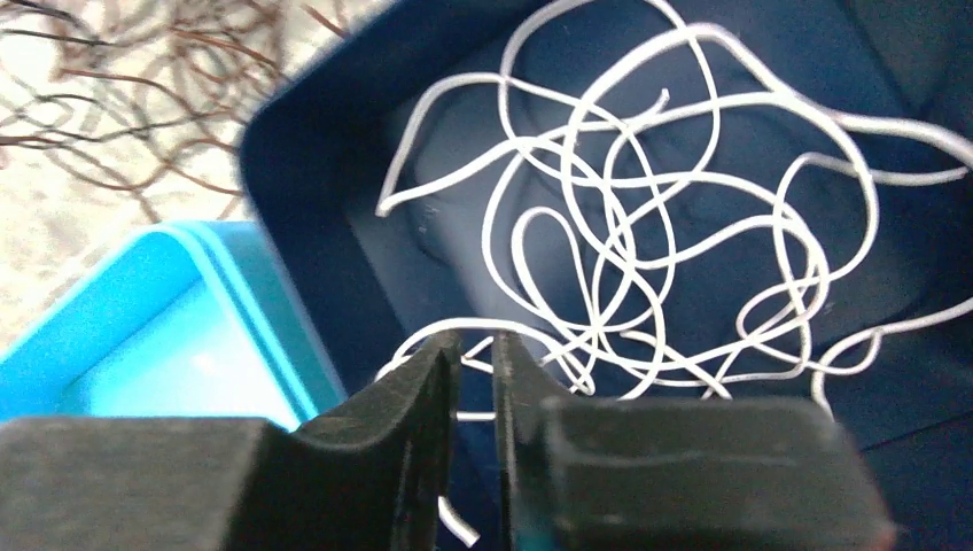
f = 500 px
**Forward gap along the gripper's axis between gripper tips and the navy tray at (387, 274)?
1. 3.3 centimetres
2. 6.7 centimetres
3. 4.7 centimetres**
3.

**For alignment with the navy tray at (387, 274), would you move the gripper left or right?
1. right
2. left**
2.

